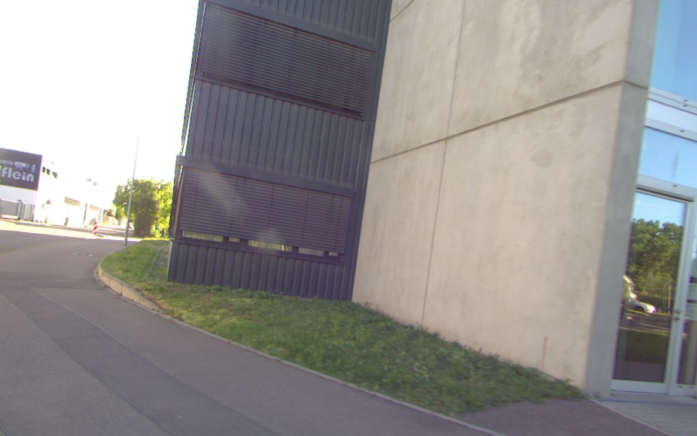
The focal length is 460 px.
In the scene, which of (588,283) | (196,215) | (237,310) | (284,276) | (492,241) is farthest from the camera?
(284,276)

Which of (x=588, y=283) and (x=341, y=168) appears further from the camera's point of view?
(x=341, y=168)

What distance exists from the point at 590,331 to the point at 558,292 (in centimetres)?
63

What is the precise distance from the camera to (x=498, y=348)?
6.58 metres

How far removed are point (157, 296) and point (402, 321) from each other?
4.76 meters

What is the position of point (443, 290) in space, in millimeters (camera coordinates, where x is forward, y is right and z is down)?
(8063, 1631, 1215)

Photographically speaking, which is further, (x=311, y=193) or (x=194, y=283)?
(x=311, y=193)

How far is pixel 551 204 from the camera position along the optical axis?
20.2 feet

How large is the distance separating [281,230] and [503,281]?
225 inches

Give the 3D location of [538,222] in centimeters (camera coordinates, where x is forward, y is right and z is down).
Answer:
(631, 251, 6)

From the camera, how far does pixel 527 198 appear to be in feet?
21.6

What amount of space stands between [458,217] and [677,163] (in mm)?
3423

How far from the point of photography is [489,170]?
746 centimetres

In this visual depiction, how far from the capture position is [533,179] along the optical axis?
6557mm

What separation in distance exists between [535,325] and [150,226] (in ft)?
205

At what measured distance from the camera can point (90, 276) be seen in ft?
37.1

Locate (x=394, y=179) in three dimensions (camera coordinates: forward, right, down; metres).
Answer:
(10.43, 1.01, -0.80)

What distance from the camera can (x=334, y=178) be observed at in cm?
1156

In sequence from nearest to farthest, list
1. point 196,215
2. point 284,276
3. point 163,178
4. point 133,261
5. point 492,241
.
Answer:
point 492,241, point 196,215, point 284,276, point 133,261, point 163,178

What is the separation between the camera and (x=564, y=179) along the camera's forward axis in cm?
604

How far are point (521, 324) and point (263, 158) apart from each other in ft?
22.8

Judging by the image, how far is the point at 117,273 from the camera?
10335 millimetres

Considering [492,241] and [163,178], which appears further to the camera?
[163,178]
